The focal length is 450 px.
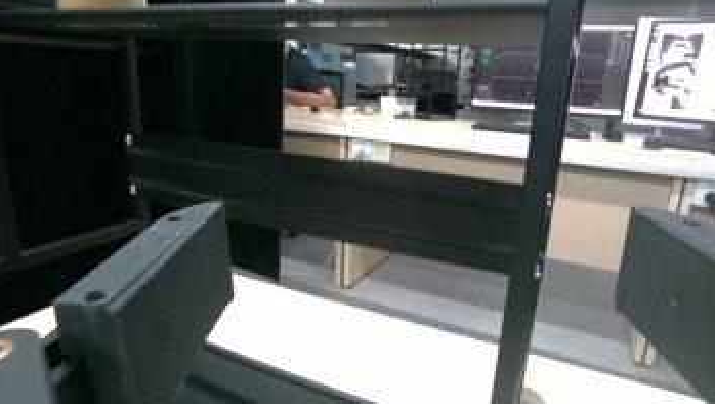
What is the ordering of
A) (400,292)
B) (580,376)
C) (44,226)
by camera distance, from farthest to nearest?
(400,292), (44,226), (580,376)

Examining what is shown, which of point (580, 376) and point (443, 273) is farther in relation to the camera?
point (443, 273)

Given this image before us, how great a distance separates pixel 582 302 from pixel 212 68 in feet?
6.083

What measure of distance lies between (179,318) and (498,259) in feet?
0.608

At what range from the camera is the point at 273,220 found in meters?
0.297

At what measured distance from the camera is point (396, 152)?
1715 mm

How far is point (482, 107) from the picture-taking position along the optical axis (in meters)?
2.087

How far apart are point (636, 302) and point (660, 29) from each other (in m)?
2.102

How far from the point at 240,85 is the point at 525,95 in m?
1.248

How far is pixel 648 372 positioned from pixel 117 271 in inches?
76.09

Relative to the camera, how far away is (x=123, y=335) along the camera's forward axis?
0.063 meters

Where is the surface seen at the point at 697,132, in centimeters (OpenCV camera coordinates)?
(137.8, -28.2, 171.6)

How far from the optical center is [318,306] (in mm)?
536

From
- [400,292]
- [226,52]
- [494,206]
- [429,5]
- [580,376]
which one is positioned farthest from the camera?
[400,292]

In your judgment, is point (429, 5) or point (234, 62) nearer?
point (429, 5)

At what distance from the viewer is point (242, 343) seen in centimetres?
44.9

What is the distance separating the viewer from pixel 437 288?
2.073m

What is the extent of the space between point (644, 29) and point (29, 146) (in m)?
2.148

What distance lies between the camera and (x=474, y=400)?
387 millimetres

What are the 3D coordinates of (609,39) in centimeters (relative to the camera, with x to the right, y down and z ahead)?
(106.4, -68.4, 180.3)

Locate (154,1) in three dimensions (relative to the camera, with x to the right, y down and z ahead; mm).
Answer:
(-593, -590, 1318)

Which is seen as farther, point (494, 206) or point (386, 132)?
point (386, 132)

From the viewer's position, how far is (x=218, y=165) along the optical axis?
0.308 meters
